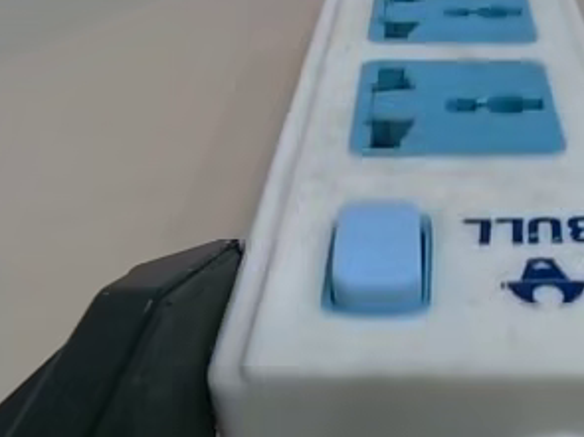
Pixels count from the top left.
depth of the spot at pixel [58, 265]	6.3 in
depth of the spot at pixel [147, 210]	6.8 in
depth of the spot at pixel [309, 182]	4.5 in
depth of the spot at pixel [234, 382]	3.4 in
